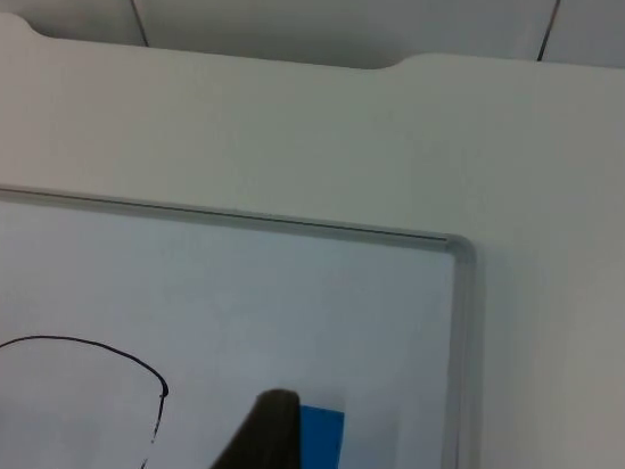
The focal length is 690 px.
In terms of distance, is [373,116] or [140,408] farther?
[373,116]

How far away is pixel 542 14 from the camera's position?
2.005 ft

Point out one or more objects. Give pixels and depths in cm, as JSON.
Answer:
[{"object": "blue cube", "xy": [319, 446], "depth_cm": 42.2}]

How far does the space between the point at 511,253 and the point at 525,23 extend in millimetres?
217

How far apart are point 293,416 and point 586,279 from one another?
480 millimetres

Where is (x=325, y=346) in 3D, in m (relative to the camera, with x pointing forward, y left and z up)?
(0.512, -0.009, -0.083)

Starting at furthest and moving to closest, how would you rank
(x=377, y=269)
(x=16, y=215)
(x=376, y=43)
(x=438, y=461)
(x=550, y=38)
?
(x=376, y=43) → (x=550, y=38) → (x=16, y=215) → (x=377, y=269) → (x=438, y=461)

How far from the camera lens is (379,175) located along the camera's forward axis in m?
0.597

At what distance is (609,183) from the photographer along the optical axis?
0.581 m

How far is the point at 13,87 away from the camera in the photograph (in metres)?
0.674

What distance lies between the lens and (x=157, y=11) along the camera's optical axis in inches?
27.10

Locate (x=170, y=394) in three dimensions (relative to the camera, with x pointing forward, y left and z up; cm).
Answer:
(49.9, 10.2, -11.5)

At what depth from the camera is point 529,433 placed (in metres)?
0.474

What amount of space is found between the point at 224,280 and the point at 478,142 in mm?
253

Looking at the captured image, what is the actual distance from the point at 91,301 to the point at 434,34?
0.387 meters

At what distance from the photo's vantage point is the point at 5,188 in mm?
605

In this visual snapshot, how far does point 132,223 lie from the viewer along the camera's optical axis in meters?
0.580

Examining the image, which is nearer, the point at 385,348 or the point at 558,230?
the point at 385,348
